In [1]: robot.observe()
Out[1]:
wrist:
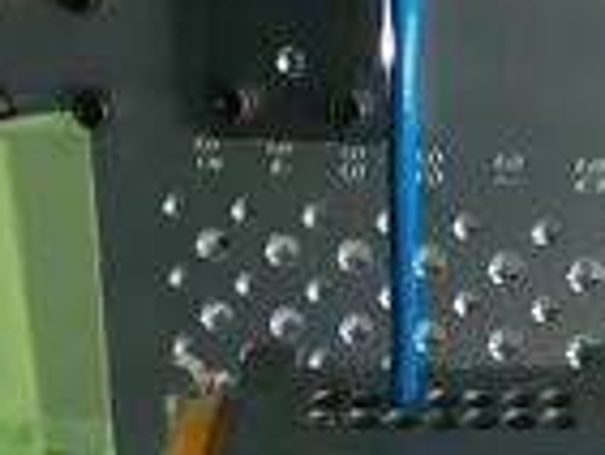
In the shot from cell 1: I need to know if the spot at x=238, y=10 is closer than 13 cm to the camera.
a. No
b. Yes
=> a
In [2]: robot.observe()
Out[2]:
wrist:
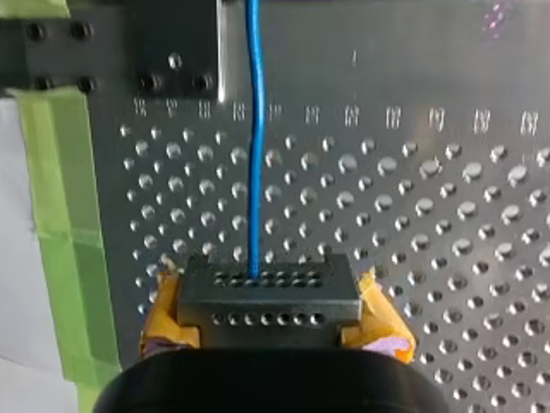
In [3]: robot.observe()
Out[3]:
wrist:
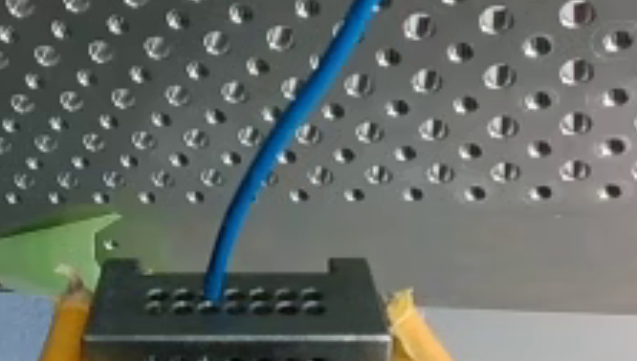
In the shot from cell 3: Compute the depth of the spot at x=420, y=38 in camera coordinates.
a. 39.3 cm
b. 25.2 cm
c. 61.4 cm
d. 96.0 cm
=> b
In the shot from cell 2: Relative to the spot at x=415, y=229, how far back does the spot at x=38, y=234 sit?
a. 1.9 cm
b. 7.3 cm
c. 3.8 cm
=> b
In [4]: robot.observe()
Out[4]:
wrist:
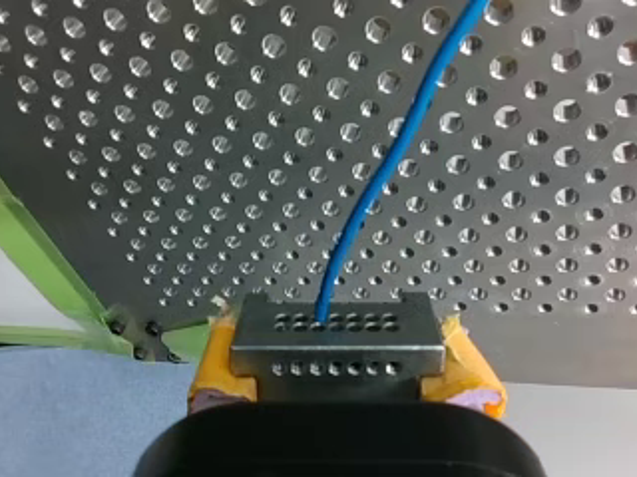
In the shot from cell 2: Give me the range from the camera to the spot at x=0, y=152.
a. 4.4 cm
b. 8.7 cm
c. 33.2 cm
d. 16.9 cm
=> c
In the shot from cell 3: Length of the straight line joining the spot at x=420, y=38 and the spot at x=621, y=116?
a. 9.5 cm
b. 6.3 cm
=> b
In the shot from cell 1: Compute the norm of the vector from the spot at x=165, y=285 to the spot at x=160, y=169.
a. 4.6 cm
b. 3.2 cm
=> b
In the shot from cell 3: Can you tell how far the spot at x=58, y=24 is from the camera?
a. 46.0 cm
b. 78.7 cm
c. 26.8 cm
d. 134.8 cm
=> c
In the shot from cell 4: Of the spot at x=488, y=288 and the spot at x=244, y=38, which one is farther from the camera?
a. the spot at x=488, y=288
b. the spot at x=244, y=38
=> a
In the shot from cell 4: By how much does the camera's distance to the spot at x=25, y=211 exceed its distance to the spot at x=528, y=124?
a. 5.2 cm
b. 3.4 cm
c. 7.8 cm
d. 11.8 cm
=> d
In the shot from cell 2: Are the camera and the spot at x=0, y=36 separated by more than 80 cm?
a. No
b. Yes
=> a
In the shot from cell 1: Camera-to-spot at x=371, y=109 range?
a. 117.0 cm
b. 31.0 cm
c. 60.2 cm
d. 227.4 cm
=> b
